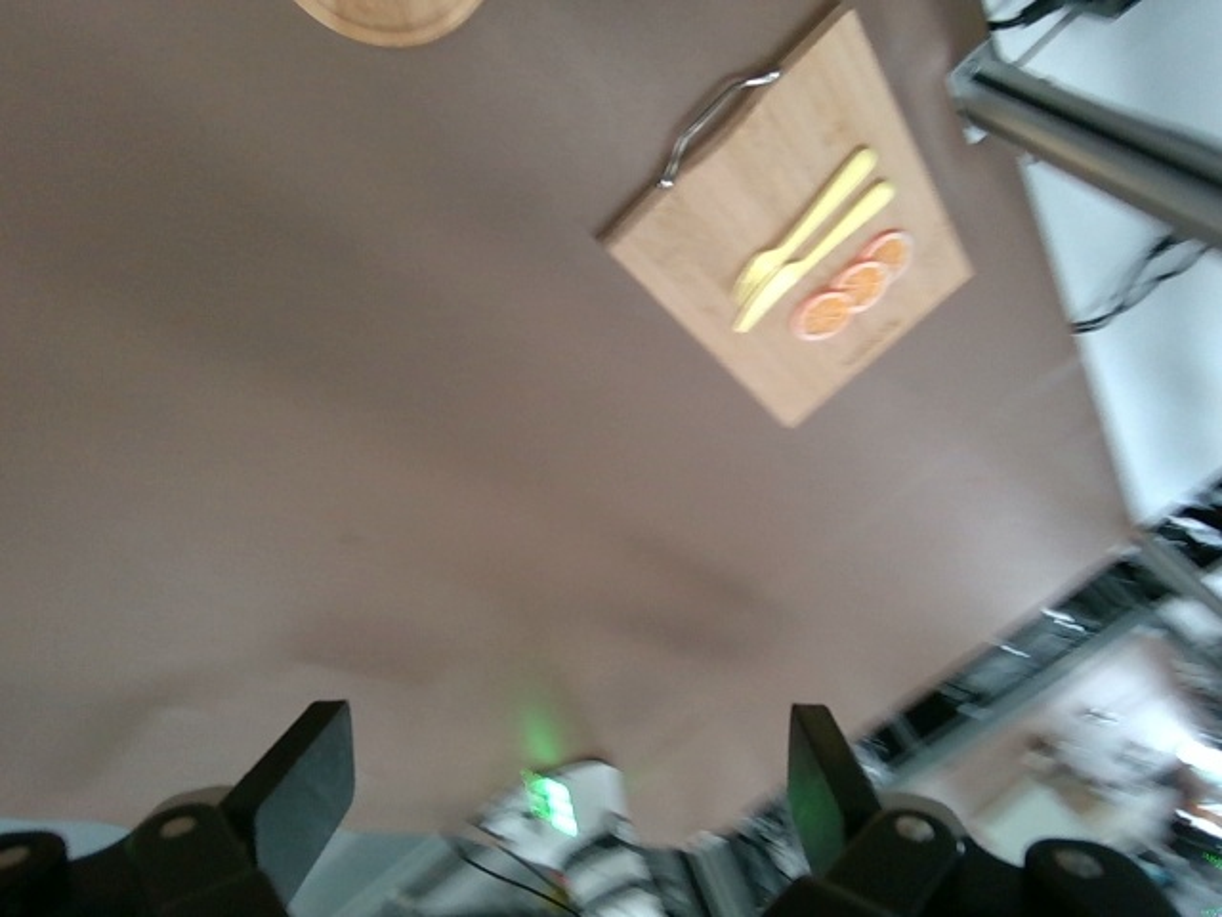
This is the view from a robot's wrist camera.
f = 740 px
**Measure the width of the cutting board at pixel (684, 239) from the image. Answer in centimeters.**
Around 23.7 cm, I'd say.

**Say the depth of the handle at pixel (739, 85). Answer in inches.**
About 21.0 in from the camera.

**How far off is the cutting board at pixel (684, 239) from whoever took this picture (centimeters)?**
That's 59.0 cm.

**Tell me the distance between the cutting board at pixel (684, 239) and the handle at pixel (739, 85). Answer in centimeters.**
I get 11.7 cm.

